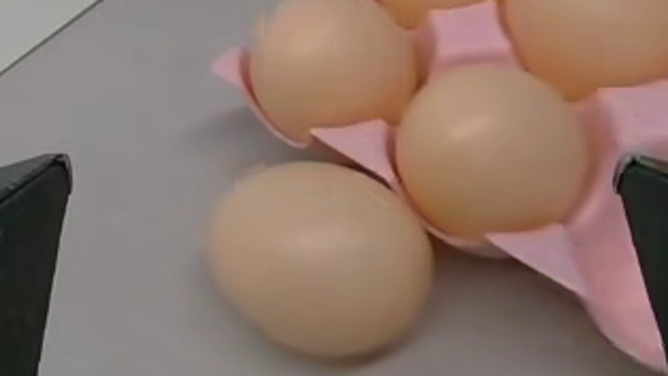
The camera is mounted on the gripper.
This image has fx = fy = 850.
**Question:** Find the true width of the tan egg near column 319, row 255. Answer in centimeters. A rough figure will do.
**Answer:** 4

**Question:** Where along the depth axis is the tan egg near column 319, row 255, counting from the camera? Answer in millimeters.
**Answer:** 160

